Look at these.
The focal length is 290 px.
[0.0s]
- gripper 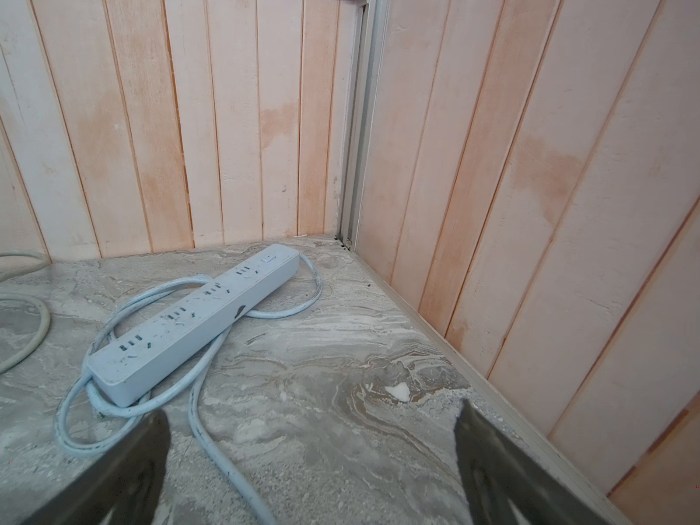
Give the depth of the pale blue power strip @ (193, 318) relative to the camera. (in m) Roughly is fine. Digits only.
0.25

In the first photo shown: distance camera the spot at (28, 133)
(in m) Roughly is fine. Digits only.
0.32

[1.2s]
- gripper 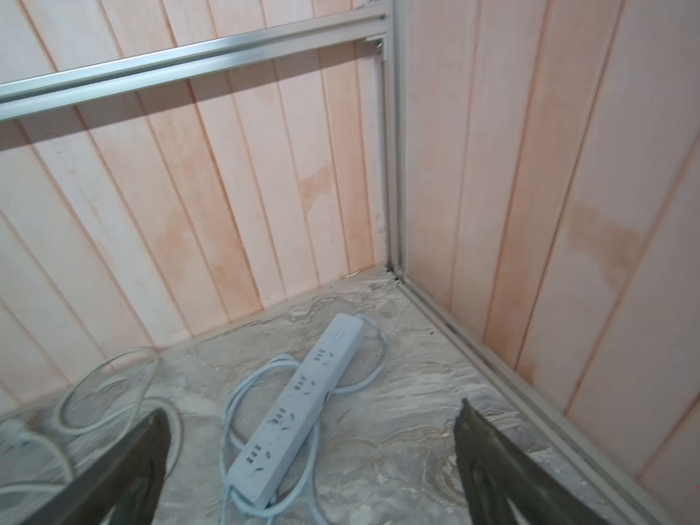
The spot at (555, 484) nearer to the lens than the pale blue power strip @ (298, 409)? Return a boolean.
True

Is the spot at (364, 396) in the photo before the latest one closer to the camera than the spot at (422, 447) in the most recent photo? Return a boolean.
True

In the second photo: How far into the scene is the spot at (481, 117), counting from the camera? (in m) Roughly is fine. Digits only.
0.36

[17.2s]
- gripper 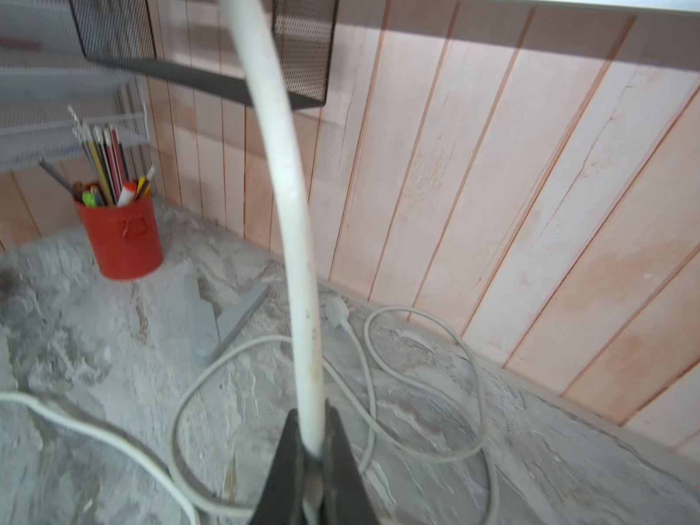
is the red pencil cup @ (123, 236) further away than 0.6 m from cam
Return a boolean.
False

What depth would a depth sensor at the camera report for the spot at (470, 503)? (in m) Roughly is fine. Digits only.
0.29

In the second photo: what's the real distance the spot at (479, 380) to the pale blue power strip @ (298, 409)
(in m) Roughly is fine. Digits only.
0.23

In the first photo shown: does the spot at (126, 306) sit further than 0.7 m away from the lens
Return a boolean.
False

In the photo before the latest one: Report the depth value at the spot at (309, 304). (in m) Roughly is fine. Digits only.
0.53

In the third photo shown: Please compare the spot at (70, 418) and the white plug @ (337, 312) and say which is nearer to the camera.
spot at (70, 418)

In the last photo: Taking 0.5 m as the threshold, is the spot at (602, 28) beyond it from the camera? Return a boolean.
False

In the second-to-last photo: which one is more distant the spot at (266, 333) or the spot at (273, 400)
spot at (266, 333)

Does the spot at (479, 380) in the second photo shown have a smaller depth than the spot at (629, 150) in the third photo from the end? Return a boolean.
False

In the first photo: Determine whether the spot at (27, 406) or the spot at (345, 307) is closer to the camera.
spot at (27, 406)

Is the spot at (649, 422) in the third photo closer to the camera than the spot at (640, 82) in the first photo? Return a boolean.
False

